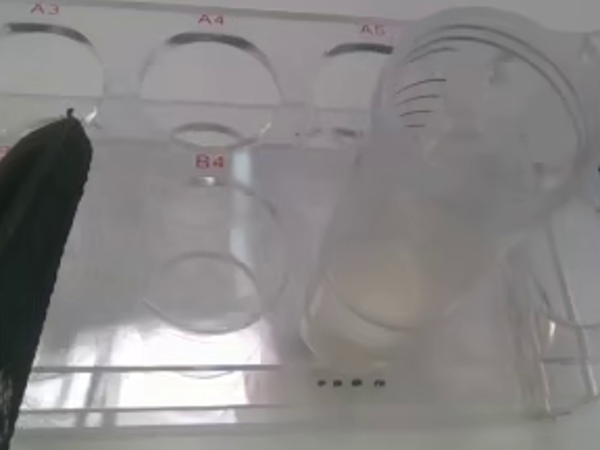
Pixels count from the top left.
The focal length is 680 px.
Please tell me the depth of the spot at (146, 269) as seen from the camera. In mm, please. 181
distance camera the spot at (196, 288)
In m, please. 0.184
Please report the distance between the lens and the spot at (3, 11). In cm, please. 13.9
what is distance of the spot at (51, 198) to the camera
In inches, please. 4.0
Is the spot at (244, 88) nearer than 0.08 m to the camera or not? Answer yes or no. no
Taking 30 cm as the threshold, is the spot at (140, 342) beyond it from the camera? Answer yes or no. no
